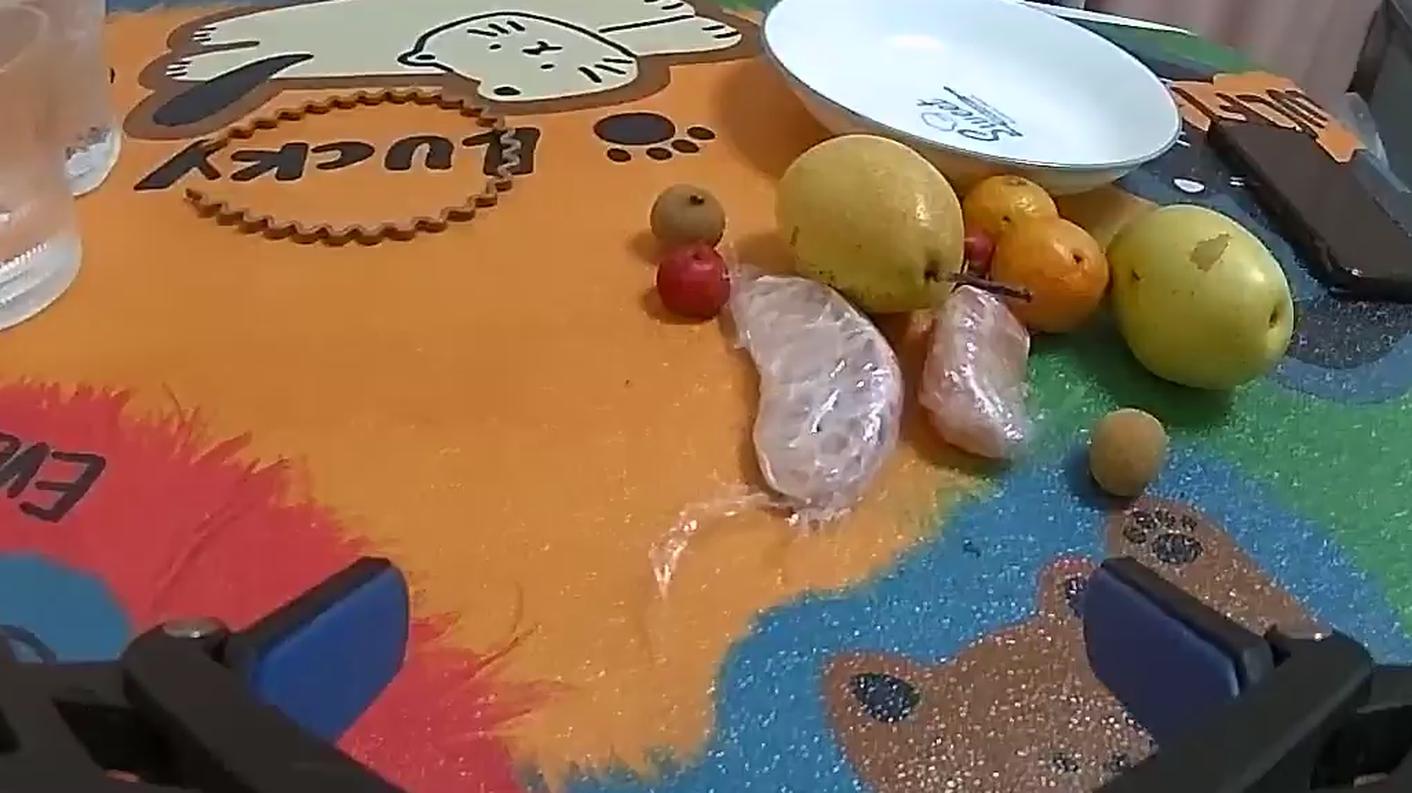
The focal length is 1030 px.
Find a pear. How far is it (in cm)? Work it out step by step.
Location: (872, 229)
Opposite edges: (785, 171), (960, 270)
Apparent span = sqrt((960 - 785)**2 + (270 - 171)**2) = 201 px
Actual span ~ 7.1 cm
Depth = focal length * actual span / apparent span = 1030 * 7.1 / 201 = 36.4 cm
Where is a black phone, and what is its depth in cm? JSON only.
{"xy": [1316, 197], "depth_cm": 48.0}
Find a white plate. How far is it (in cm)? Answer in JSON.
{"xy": [980, 79], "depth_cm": 53.7}
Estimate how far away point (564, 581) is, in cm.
26.4
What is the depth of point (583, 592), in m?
0.263
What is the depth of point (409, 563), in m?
0.261
